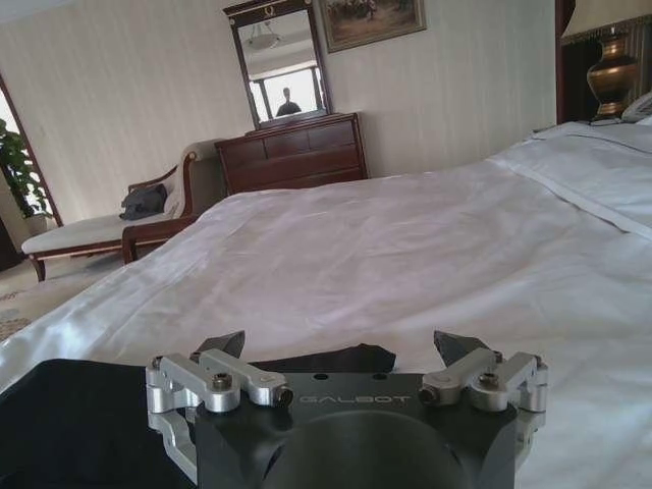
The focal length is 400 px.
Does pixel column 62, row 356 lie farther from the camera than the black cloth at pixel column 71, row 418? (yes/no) Yes.
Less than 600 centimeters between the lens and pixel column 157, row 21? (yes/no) Yes.
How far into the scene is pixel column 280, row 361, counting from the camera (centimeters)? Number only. 48.3
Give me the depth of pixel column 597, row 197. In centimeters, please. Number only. 76.2
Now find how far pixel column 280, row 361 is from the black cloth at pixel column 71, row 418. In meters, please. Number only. 0.244
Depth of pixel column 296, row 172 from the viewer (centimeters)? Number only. 318.2
